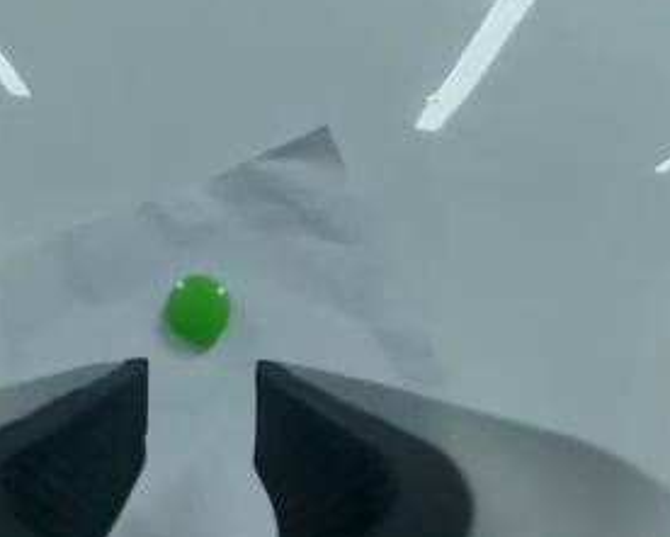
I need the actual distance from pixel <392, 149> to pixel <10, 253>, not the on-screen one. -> about 22.0 cm
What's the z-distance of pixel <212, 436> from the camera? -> about 14.8 cm
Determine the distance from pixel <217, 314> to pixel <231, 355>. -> about 1.9 cm
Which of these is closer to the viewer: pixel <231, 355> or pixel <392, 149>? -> pixel <231, 355>
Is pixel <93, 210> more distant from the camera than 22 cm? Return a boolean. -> false
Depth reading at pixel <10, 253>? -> about 15.2 cm
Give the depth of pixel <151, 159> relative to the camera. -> about 17.6 cm
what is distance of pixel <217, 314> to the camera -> about 15.7 cm
